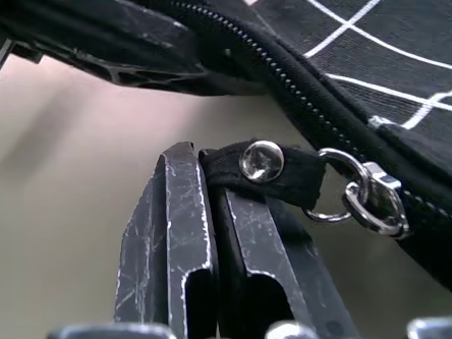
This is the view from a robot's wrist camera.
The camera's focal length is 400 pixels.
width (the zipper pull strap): 1 cm
